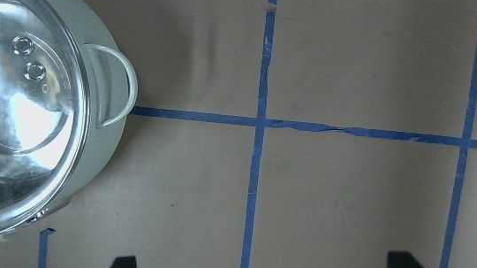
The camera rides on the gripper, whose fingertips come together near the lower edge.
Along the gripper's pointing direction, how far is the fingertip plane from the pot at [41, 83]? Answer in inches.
11.1 inches

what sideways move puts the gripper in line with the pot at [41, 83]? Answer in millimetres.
left: 211 millimetres

